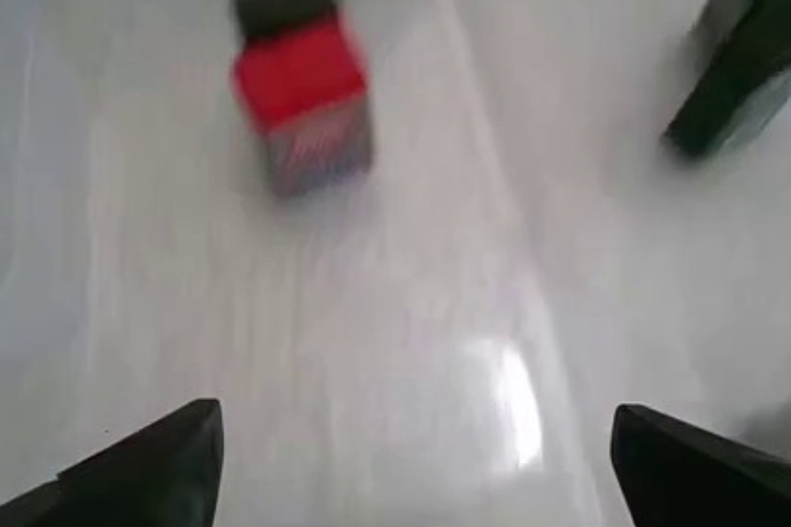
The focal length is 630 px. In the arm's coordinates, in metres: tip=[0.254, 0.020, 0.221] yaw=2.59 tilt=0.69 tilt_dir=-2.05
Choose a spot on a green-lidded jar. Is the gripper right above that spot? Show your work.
Green-lidded jar: at (786, 35)
Spot straight below the gripper: (414, 495)
Error right in the image ≈ 0.194 m
Error up in the image ≈ 0.223 m
Image right, in the arm's axes = (cos(yaw), sin(yaw)) = (cos(2.59), sin(2.59)) = (-0.852, 0.524)
Image up, in the arm's axes = (-sin(yaw), cos(yaw)) = (-0.524, -0.852)
Move = error right · image right + error up · image up = 0.194 · (-0.852, 0.524) + 0.223 · (-0.524, -0.852) = (-0.282, -0.088) m
New position = tip + move = (0.254, 0.020) + (-0.282, -0.088) = (-0.028, -0.068) m
Distance to move = √((-0.282)² + (-0.088)²) = 0.295 m
Lined up (within 0.02 m)? 0.295 ≥ 0.02, so no
